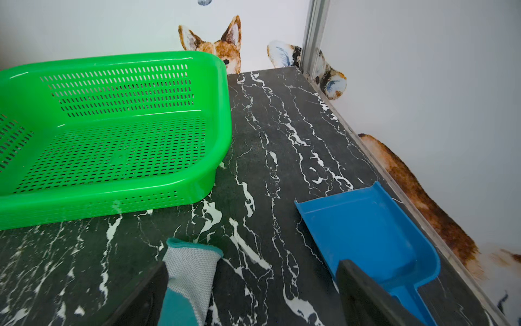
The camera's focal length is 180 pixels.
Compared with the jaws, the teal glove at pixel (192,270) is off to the left.
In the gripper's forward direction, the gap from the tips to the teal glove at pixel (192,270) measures 6.8 cm.
